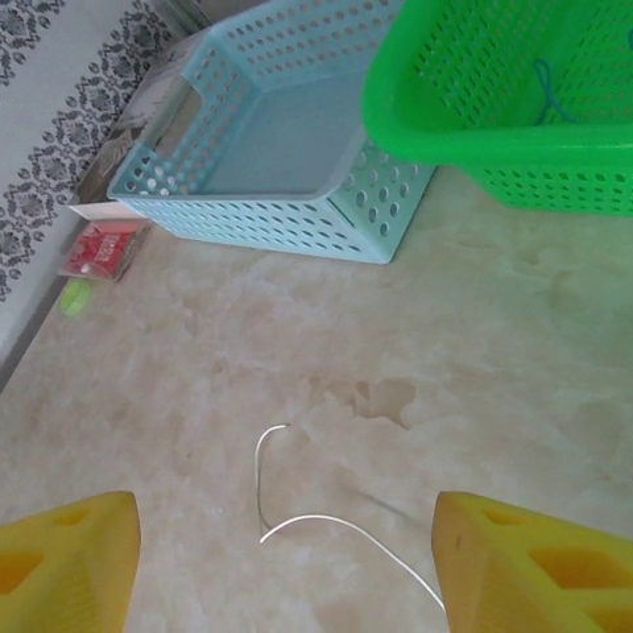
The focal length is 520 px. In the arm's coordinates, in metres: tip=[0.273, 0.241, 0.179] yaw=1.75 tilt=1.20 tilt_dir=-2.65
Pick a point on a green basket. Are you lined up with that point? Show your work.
Green basket: pixel (455, 95)
Spot straight below the gripper: (551, 615)
Gap right in the picture ≈ 0.040 m (measured in the arm's xy plane; from this camera angle, the point appears left of the landing spot)
Gap up in the picture ≈ 0.247 m
Picture right, in the arm's axes = (cos(yaw), sin(yaw)) = (cos(1.75), sin(1.75)) = (-0.178, 0.984)
Picture up, in the arm's axes = (-sin(yaw), cos(yaw)) = (-0.984, -0.178)
Move = gap right × picture right + gap up × picture up = 0.040 × (-0.178, 0.984) + 0.247 × (-0.984, -0.178) = (-0.250, -0.005) m
New position = tip + move = (0.273, 0.241) + (-0.250, -0.005) = (0.023, 0.236) m
Distance to move = √((-0.250)² + (-0.005)²) = 0.250 m
Lined up (within 0.02 m)? 0.250 ≥ 0.02, so no
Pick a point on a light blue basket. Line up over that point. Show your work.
Light blue basket: pixel (276, 168)
Spot straight below the gripper: (551, 615)
Gap right in the picture ≈ -0.127 m
Gap up in the picture ≈ 0.367 m
Picture right, in the arm's axes = (cos(yaw), sin(yaw)) = (cos(1.75), sin(1.75)) = (-0.178, 0.984)
Picture up, in the arm's axes = (-sin(yaw), cos(yaw)) = (-0.984, -0.178)
Move = gap right × picture right + gap up × picture up = -0.127 × (-0.178, 0.984) + 0.367 × (-0.984, -0.178) = (-0.339, -0.190) m
New position = tip + move = (0.273, 0.241) + (-0.339, -0.190) = (-0.066, 0.051) m
Distance to move = √((-0.339)² + (-0.190)²) = 0.389 m
Already lined up (within 0.02 m)? 0.389 ≥ 0.02, so no
